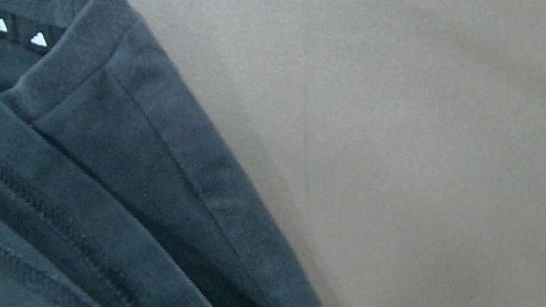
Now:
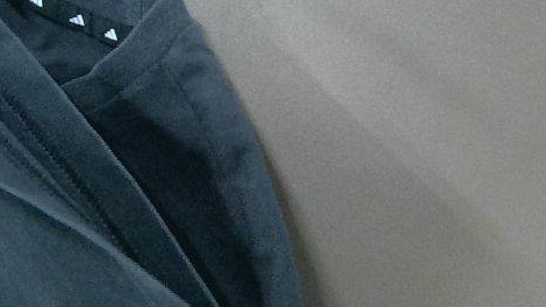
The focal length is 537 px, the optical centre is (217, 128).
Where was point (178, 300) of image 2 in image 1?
out of view
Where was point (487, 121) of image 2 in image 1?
out of view
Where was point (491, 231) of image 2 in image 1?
out of view
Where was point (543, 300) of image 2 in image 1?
out of view
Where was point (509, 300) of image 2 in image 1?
out of view
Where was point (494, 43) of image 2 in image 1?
out of view
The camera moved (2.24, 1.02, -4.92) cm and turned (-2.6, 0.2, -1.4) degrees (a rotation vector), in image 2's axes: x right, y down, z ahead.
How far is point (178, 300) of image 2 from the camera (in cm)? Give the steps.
Match in image 1: out of view, so can't triangulate
Depth by eye ≈ 19.2 cm
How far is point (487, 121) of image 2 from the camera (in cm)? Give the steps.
Match in image 1: out of view, so can't triangulate
Depth by eye ≈ 19.0 cm
